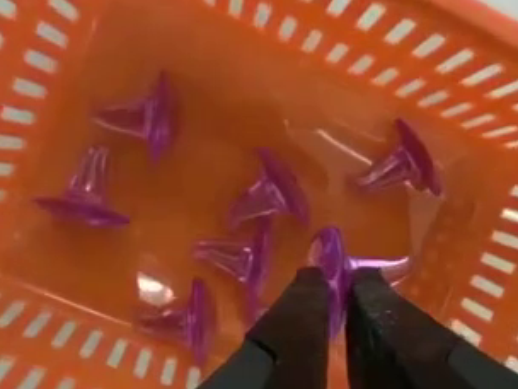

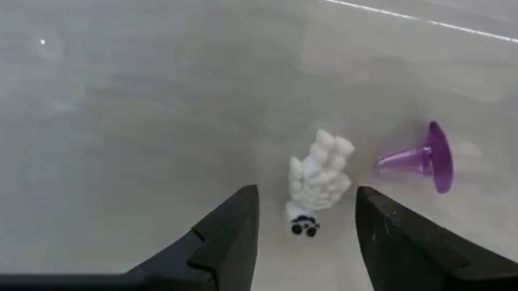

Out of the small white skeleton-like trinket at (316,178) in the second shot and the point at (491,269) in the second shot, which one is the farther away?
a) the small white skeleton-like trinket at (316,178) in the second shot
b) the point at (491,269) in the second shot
a
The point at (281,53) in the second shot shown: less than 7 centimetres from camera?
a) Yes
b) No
b
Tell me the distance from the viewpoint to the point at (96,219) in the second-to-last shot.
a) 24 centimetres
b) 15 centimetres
b
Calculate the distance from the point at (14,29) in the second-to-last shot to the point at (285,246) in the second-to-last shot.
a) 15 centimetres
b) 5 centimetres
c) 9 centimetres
c
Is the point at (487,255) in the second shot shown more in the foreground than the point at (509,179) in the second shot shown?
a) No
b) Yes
b
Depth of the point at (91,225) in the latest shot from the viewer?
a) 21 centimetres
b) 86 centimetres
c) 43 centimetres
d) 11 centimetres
d
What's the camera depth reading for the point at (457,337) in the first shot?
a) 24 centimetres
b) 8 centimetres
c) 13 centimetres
b
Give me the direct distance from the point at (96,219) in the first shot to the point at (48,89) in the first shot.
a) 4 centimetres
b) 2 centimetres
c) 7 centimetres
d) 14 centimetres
a
